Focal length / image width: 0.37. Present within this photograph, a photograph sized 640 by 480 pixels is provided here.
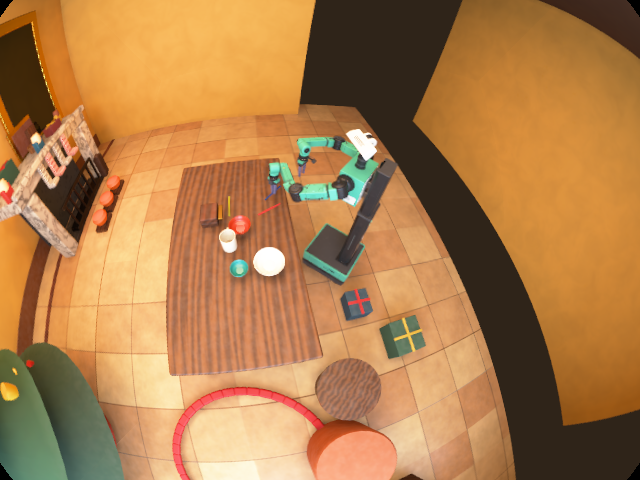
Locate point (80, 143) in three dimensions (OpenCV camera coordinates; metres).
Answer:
(-3.222, -1.298, 1.775)

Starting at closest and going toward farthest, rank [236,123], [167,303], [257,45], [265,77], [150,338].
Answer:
[167,303]
[150,338]
[257,45]
[265,77]
[236,123]

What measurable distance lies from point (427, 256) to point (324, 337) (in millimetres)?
1504

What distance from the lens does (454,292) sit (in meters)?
2.303

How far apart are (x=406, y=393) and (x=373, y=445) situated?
0.739m

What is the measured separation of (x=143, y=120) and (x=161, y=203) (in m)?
2.106

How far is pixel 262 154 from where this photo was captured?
3020mm

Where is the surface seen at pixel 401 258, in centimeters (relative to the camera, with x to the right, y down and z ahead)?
(88.3, 20.0, 243.8)

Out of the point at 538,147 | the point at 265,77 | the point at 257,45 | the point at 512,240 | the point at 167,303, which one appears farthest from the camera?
the point at 265,77

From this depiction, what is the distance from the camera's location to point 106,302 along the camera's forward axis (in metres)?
1.586

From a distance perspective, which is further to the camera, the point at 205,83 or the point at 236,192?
the point at 205,83

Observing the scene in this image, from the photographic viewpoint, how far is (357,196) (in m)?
1.364

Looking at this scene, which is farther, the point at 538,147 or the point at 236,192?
the point at 538,147

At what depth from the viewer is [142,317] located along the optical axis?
162.7cm

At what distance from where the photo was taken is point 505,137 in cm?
253.1

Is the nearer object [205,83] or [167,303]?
[167,303]

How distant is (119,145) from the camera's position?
281.1cm

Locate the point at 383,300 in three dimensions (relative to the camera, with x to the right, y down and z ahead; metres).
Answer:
(0.606, 0.577, 2.137)

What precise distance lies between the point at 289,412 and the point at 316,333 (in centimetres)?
90.9

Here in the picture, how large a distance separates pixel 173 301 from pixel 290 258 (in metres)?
0.757

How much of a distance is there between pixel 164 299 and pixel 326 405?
1634 millimetres

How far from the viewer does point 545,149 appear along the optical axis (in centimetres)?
192.8

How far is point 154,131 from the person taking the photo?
3090 millimetres
